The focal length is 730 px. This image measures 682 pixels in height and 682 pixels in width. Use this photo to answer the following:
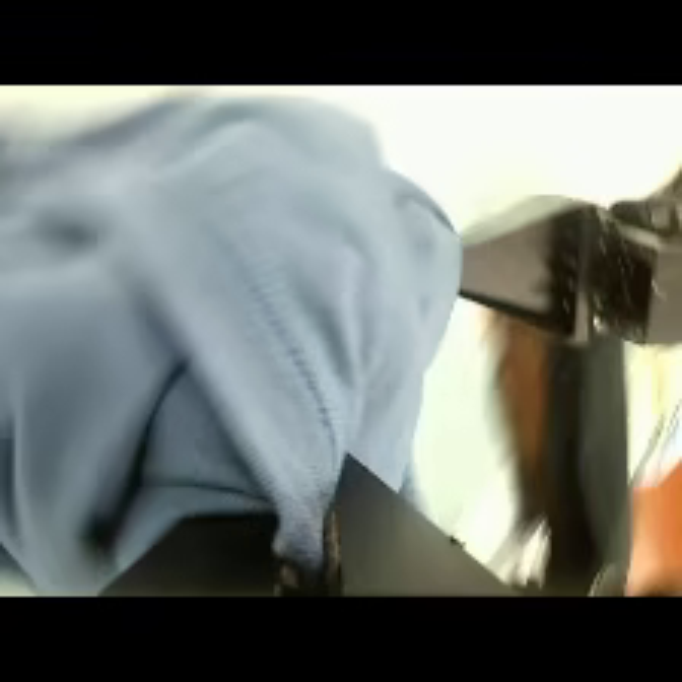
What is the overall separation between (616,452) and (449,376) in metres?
0.175

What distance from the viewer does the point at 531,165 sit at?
2.033ft

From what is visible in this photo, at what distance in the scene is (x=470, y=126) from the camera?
1.806 ft

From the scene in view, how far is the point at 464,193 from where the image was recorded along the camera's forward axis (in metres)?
0.548

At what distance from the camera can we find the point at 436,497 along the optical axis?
1.742 ft

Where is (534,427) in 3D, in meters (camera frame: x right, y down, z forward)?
(0.191, 0.066, 0.644)

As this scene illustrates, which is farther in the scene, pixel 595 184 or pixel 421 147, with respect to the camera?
pixel 595 184

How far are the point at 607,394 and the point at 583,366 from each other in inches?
1.19

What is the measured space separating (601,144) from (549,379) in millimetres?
236

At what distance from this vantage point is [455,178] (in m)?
0.537

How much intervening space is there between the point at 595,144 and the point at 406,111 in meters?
0.286

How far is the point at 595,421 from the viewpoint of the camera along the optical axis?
61.2 centimetres

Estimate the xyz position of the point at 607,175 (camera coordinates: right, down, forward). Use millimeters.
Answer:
(278, -171, 702)

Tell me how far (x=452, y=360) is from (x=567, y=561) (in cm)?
20.8

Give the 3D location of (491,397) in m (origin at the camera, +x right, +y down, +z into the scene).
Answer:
(0.143, 0.037, 0.602)

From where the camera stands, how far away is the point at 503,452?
615mm

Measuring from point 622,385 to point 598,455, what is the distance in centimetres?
6.7

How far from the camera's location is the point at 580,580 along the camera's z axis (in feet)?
1.927

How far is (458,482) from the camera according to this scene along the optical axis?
55.6 cm
